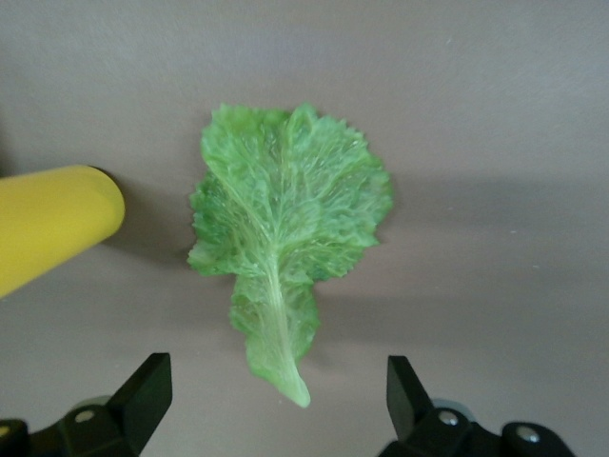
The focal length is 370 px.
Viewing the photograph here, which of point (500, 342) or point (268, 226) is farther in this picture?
point (500, 342)

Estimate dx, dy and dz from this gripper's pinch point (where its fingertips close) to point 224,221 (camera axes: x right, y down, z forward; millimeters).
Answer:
(-38, -65, 53)

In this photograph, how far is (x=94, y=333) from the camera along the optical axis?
0.843ft

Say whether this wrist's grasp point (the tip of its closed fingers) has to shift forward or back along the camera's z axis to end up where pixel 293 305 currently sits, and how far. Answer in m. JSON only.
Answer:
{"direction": "forward", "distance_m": 0.064}

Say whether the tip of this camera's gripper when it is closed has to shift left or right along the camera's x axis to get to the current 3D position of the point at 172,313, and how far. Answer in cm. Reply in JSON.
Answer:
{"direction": "left", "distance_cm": 8.1}

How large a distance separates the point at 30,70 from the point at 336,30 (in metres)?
0.172

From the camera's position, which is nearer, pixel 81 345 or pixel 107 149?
pixel 107 149

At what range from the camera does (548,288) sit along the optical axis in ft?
0.786

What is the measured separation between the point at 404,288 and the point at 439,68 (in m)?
0.134

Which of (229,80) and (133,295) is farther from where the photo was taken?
(133,295)

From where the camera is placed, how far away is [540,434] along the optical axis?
94 millimetres

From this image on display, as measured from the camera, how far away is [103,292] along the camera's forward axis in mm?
247

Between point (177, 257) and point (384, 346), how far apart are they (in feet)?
0.501

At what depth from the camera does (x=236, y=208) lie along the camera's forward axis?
0.213 metres

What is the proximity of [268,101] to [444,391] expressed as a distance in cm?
23.3

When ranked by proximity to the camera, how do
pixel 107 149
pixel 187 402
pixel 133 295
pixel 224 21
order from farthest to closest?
pixel 187 402 > pixel 133 295 > pixel 107 149 > pixel 224 21

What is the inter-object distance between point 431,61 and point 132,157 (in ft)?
0.592

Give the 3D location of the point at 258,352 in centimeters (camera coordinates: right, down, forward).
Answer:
(-2.9, 7.4, 22.2)

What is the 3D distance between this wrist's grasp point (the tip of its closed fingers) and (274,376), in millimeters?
59

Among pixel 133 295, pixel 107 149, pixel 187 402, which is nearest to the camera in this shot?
pixel 107 149

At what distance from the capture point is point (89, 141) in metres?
0.217

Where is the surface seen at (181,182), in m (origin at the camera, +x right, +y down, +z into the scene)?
(-0.076, -0.029, 0.224)

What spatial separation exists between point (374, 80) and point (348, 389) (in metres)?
0.209

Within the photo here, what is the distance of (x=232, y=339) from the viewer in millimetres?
256

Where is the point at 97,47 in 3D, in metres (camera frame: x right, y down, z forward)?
(-0.115, -0.101, 0.201)

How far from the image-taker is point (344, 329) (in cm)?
25.2

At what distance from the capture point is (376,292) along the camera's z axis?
0.243 m
